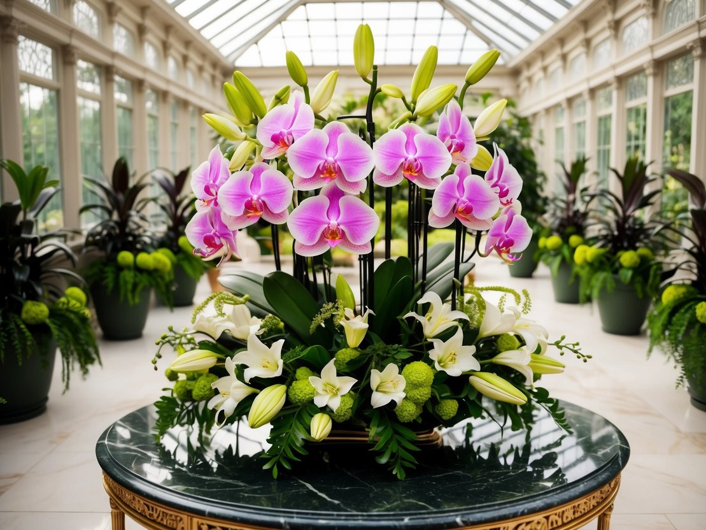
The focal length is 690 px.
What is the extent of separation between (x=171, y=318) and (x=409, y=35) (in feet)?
34.9

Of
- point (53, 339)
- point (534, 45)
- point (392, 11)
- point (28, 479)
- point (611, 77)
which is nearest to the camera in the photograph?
point (28, 479)

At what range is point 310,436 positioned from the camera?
120 cm

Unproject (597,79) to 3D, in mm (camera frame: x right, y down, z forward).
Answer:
(3196, -2418, 9074)

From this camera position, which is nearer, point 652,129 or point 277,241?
point 277,241

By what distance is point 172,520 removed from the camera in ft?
3.82

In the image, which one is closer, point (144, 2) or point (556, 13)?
point (144, 2)

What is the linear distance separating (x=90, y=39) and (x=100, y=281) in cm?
266

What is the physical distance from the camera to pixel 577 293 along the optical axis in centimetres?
692

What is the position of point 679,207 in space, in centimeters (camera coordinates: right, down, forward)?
(300, -53, 637)

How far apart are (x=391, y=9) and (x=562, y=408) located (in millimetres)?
13745

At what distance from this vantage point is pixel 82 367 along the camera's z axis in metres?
3.42

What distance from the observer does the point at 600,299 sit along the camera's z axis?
5468mm

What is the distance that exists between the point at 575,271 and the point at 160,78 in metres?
6.28

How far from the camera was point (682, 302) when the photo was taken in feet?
11.8

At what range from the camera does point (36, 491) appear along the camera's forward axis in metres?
2.63

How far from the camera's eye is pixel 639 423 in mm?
3431

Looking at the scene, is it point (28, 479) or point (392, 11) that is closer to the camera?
point (28, 479)

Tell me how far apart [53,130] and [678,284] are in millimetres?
5160

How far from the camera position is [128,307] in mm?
5255

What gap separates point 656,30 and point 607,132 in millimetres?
2262

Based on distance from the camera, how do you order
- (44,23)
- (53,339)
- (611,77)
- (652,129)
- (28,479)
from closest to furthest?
(28,479) → (53,339) → (44,23) → (652,129) → (611,77)

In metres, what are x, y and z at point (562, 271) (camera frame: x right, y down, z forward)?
(2.09, 0.07, 6.93)
